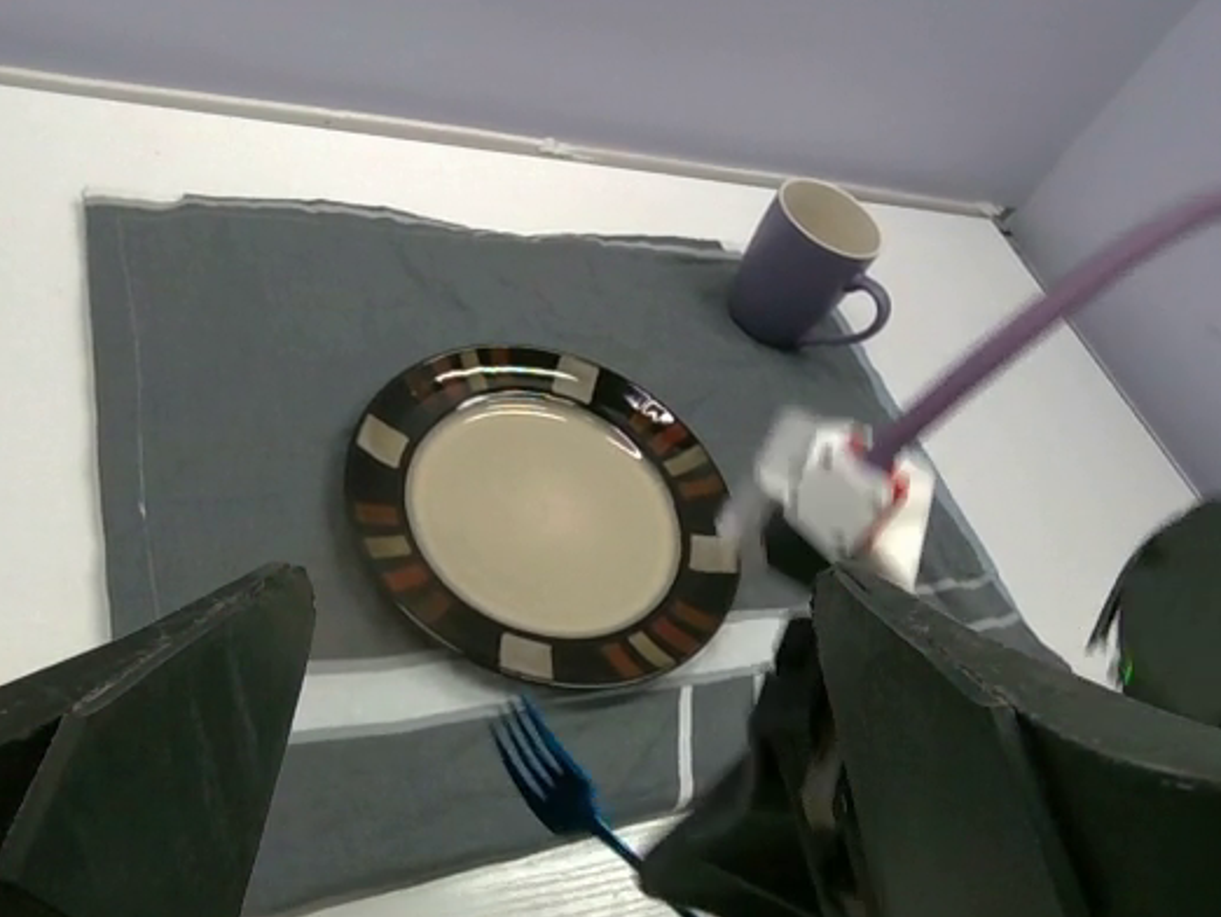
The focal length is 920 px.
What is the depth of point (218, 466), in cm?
45.5
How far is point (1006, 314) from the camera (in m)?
0.837
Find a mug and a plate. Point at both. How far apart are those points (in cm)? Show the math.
Mug: pixel (817, 239), depth ≈ 65.0 cm
Plate: pixel (532, 501), depth ≈ 50.7 cm
Gap across the image ≈ 26.5 cm
Depth gap = 65.0 - 50.7 = 14.3 cm
Total distance = sqrt(gap across the image^2 + depth gap^2) = sqrt(26.5^2 + 14.3^2) = 30.1 cm
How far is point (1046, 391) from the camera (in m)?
0.784
